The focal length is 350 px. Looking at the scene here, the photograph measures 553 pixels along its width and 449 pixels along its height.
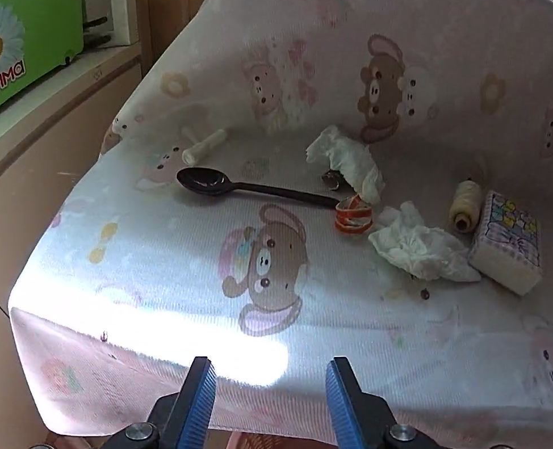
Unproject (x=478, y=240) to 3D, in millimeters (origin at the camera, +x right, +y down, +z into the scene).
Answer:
(133, 7, 203)

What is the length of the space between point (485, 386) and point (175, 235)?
0.674ft

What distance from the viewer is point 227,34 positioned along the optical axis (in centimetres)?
24.2

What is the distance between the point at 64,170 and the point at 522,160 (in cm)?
52.7

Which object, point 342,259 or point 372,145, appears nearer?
point 342,259

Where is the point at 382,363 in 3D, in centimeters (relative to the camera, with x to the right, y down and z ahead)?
(5.4, 6.9, 16.0)

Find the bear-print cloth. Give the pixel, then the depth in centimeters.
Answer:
(271,327), 17.1 centimeters

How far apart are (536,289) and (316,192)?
0.185 meters

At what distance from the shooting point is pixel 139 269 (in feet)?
0.630

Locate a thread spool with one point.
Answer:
(465, 203)

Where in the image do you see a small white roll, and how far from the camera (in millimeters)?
[204, 145], 277 millimeters

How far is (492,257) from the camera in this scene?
0.196 meters

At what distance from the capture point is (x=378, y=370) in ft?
0.515

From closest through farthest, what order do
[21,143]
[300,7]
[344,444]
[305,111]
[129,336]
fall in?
[344,444] → [129,336] → [300,7] → [305,111] → [21,143]

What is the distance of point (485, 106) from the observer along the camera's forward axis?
243 mm

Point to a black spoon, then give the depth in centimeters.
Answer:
(247,184), 24.4 centimeters

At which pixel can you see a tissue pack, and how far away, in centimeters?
(508, 243), 19.3 centimeters

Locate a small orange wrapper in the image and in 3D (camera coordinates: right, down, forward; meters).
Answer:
[353,217], at (0.049, -0.005, 0.217)

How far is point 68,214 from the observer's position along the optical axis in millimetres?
222

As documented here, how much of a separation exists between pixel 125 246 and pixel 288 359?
0.122 metres

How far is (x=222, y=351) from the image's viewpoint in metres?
0.160

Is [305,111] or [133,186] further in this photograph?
[305,111]

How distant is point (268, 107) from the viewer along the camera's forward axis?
298mm
